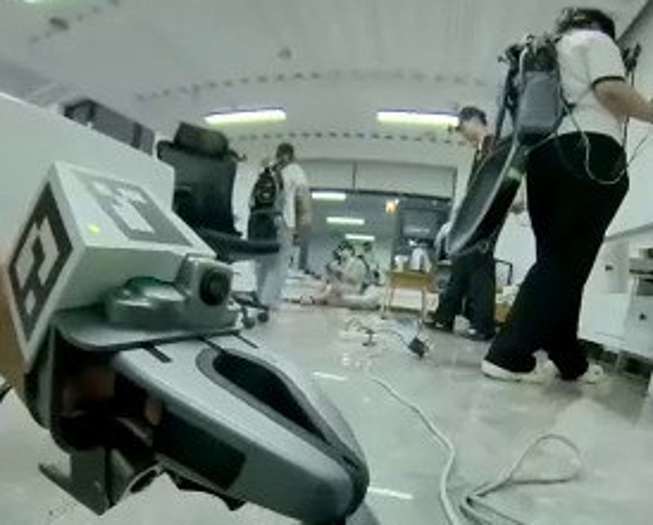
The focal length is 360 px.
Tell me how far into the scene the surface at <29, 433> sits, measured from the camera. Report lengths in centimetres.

38.9 cm

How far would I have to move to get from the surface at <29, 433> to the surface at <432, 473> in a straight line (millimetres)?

561 mm

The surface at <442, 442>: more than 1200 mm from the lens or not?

No

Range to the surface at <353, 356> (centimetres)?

119.5 cm

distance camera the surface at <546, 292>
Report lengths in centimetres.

116.6 cm

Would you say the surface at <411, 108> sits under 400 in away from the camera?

Yes

